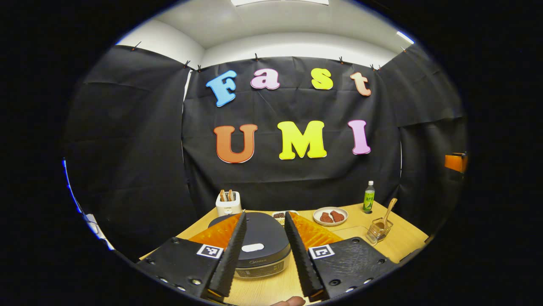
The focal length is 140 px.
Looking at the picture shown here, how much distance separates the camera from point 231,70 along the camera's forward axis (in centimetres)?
86.3

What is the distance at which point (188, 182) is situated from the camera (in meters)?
0.840

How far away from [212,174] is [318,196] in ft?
2.429

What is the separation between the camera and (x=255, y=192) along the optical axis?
0.844 metres

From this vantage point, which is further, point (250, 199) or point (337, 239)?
point (250, 199)

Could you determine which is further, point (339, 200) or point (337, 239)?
point (339, 200)

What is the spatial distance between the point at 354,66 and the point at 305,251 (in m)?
1.394

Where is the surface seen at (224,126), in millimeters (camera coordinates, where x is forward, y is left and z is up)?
(860, 311, 213)

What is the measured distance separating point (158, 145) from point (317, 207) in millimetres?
1173

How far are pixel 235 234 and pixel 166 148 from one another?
0.907m

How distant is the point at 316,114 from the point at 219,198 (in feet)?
2.677

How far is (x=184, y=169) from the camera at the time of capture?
836 mm

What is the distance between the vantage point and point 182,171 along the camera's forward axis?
807mm

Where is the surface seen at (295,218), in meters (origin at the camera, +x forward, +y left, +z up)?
(0.120, -0.025, -0.072)

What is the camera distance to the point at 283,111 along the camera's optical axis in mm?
857

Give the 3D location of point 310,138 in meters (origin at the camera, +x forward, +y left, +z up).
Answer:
(0.847, -0.261, 0.117)

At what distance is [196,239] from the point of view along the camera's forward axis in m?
0.070

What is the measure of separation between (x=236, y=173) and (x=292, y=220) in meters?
0.775

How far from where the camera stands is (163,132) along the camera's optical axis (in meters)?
0.677

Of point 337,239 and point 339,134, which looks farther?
point 339,134

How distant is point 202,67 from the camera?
870 mm
